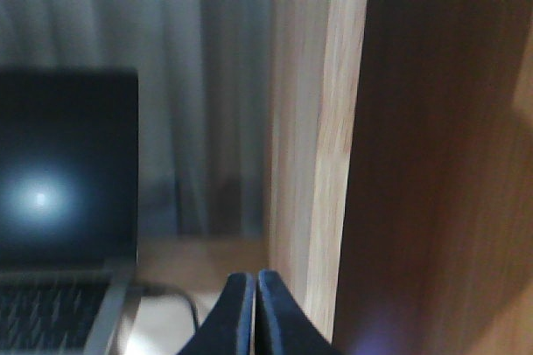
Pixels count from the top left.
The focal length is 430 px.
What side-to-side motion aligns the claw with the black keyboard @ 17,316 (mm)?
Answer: Left by 196 mm
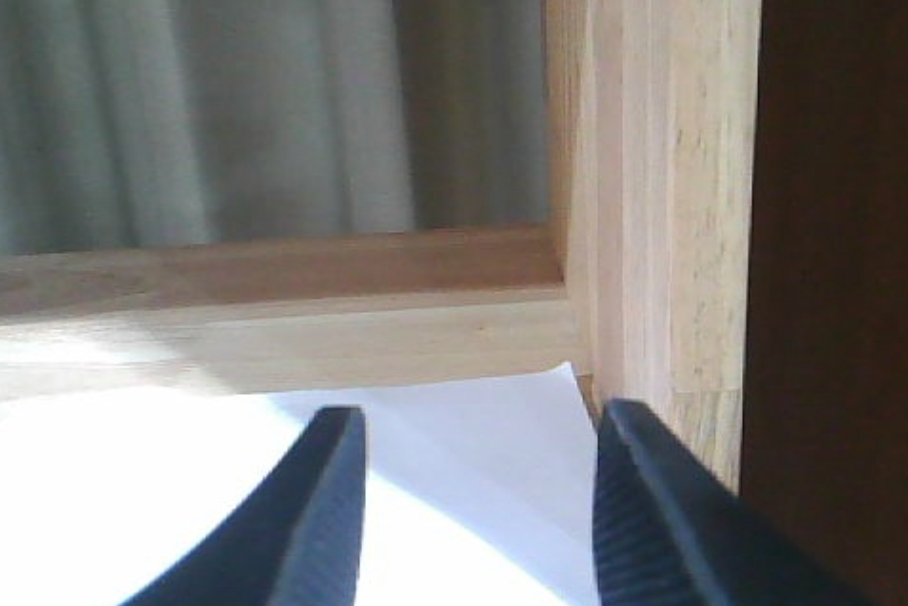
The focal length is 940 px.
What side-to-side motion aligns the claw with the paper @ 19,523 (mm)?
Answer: Left by 136 mm
